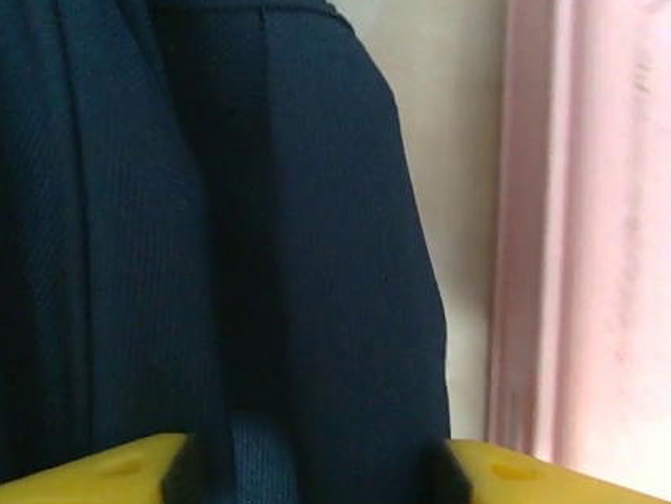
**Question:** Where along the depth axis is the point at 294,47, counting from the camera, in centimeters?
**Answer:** 7.8

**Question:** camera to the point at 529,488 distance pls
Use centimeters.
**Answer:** 7.5

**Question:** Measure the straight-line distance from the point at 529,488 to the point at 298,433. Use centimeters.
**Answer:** 2.9

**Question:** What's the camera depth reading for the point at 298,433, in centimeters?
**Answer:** 8.3

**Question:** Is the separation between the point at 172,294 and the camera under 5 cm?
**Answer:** No

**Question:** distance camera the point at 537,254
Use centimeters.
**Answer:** 10.5

